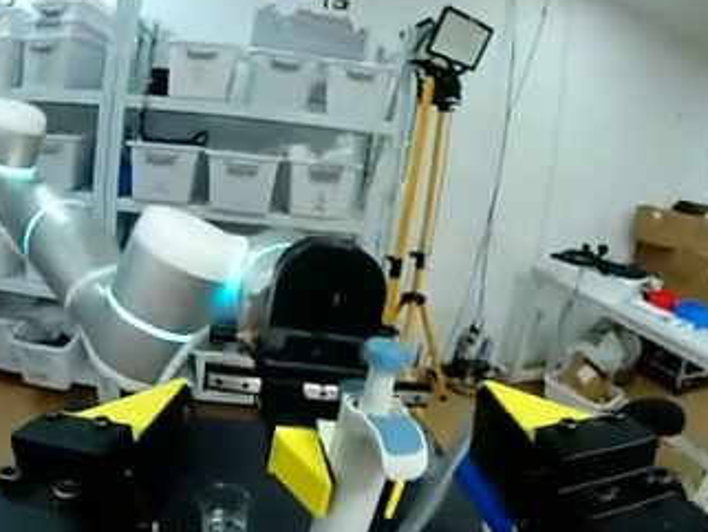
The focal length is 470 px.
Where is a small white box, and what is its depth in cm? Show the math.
Location: (243, 179)
Edge pixels: (211, 179), (272, 186)
Size in the image = √((272 − 211)² + (186 − 179)²) = 61 px
True size ≈ 23.8 cm
Distance from the camera = focal length × true size / size in the image = 470 × 23.8 / 61 = 183.4 cm
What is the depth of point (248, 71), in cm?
184.3
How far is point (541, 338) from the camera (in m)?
2.792
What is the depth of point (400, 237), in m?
1.856
